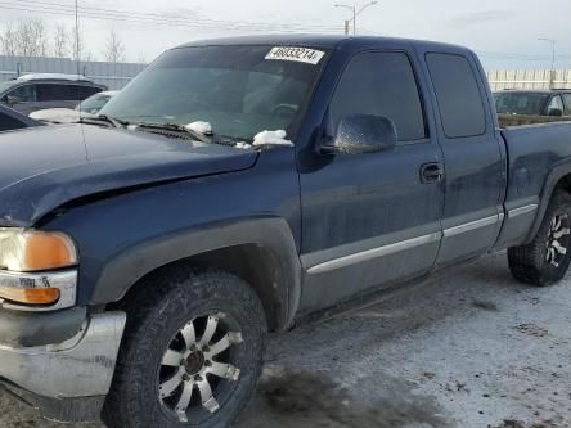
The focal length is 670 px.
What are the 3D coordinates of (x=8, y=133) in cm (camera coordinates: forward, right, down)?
(348, -147, -43)

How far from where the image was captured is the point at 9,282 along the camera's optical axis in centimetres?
231

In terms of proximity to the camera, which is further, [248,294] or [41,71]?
[41,71]

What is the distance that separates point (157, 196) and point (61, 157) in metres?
0.50

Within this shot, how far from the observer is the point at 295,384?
3.67 metres

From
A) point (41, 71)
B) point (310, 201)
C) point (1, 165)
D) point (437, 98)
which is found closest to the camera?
point (1, 165)

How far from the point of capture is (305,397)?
3.53 m

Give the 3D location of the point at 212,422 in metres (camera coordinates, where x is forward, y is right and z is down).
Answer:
(2.97, -0.32, 0.92)

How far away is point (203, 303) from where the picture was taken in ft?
9.13

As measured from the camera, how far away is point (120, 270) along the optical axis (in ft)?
8.02

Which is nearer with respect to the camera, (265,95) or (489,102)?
(265,95)

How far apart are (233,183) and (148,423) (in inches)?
41.2

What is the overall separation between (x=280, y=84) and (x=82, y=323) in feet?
5.65

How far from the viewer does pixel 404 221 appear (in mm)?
3811

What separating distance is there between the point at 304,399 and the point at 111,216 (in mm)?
1607

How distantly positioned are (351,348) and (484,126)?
174 centimetres

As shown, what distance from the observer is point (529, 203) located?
16.7ft

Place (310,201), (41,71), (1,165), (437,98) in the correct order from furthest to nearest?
(41,71)
(437,98)
(310,201)
(1,165)

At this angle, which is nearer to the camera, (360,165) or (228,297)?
(228,297)

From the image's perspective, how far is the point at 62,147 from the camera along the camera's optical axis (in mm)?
2983

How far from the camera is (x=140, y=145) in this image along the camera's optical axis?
9.97 ft

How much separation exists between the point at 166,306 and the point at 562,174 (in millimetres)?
3906

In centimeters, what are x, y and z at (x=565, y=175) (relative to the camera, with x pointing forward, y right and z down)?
(559, 225, -31)
